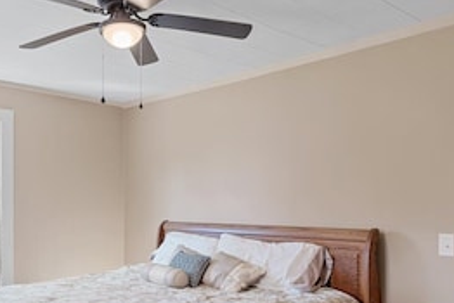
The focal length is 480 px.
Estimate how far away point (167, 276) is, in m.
3.488
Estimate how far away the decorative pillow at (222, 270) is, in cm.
349.2
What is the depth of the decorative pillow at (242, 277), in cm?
330.5
